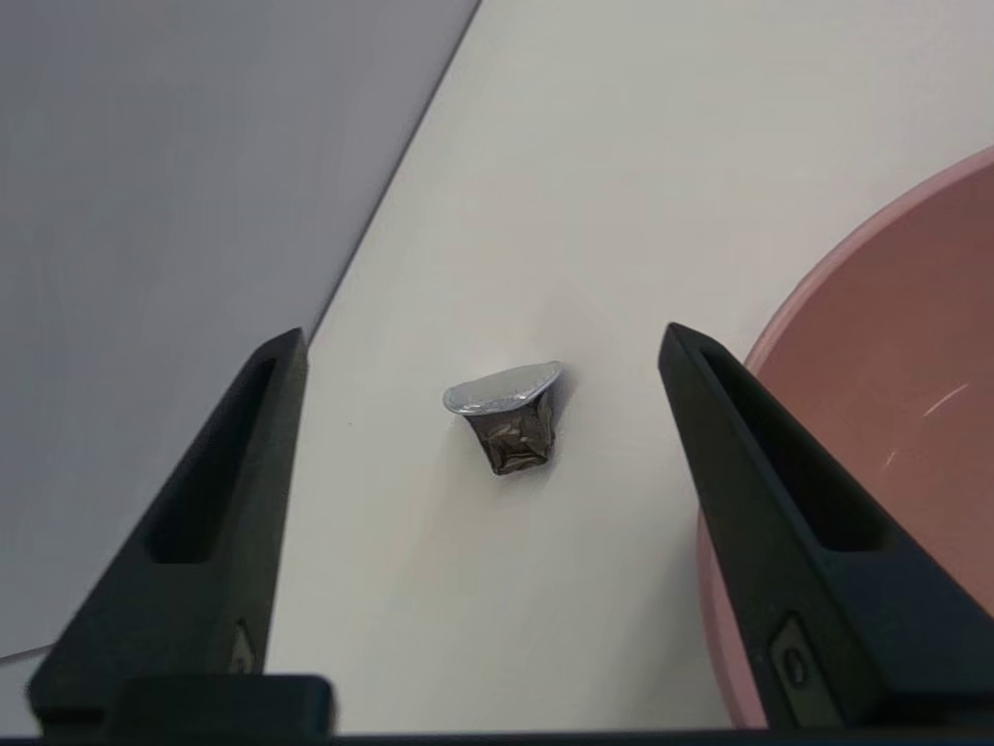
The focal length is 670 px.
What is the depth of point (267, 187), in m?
0.199
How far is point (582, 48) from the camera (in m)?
0.223
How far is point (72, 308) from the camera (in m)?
0.165
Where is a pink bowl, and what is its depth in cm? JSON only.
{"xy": [959, 414], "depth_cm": 15.7}
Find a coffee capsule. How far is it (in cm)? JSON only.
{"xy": [512, 420], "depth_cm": 19.3}
